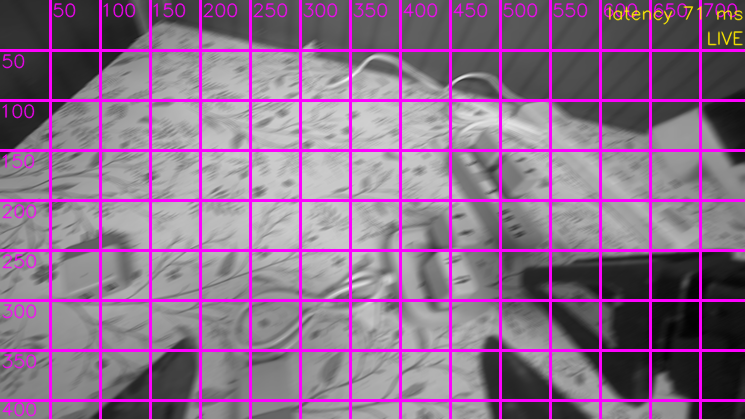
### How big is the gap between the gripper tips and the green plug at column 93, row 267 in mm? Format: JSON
{"estimate_mm": 265}

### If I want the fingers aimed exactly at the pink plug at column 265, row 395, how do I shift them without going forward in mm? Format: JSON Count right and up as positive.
{"right_mm": -54, "up_mm": -142}

